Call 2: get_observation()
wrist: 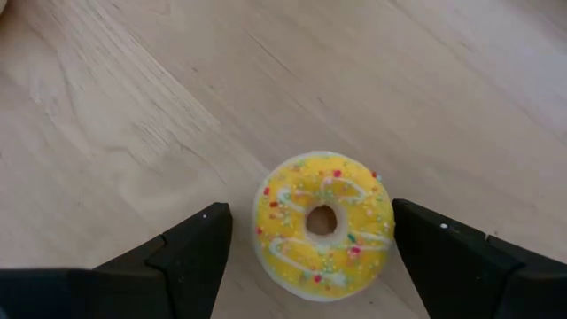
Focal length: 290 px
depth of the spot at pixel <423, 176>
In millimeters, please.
roughly 104 mm
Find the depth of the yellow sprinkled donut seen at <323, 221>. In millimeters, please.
roughly 94 mm
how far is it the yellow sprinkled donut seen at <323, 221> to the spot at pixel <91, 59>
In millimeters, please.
roughly 104 mm
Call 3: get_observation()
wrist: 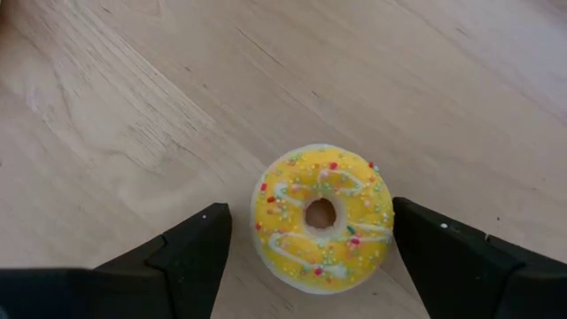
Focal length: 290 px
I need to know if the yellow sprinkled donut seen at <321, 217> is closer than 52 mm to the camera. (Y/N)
N
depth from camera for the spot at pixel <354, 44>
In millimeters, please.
roughly 104 mm
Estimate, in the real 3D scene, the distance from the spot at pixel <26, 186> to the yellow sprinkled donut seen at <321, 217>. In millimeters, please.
roughly 102 mm
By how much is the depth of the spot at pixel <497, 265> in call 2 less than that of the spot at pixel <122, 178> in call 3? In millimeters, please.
39 mm
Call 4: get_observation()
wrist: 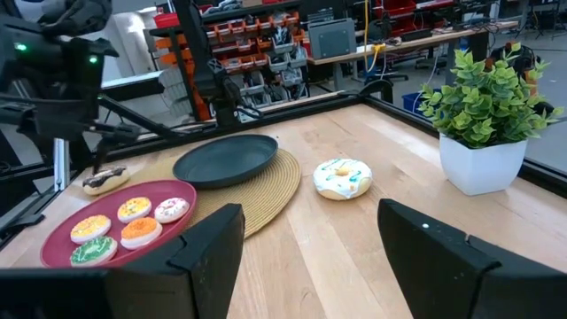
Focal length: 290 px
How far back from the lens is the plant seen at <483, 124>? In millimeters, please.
roughly 305 mm
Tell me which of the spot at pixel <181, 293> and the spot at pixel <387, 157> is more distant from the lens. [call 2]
the spot at pixel <387, 157>
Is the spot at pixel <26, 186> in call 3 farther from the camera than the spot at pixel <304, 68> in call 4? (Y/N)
N
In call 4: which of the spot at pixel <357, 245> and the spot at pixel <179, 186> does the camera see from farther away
the spot at pixel <179, 186>
